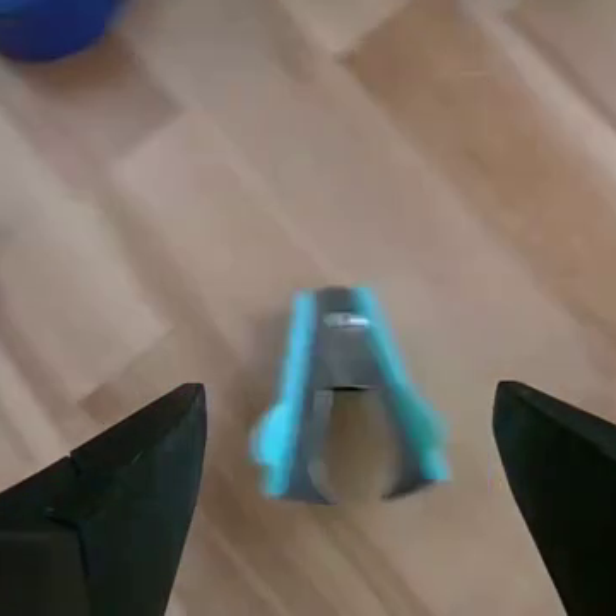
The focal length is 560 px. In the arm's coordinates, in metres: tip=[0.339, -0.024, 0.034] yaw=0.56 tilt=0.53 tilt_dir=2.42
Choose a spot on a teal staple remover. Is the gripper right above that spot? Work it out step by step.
Teal staple remover: pixel (344, 361)
Going straight down, the gripper lands at: (367, 401)
Gap right in the picture: about -0.006 m
Gap up in the picture: about 0.010 m
Picture right, in the arm's axes = (cos(yaw), sin(yaw)) = (cos(0.56), sin(0.56)) = (0.847, 0.531)
Picture up, in the arm's axes = (-sin(yaw), cos(yaw)) = (-0.531, 0.847)
Move = gap right * picture right + gap up * picture up = -0.006 * (0.847, 0.531) + 0.010 * (-0.531, 0.847) = (-0.010, 0.005) m
Goal = tip + move = (0.339, -0.024) + (-0.010, 0.005) = (0.329, -0.019) m
Distance to move = sqrt((-0.010)^2 + 0.005^2) = 0.011 m
Lined up (within 0.02 m)? 0.011 < 0.02, so yes
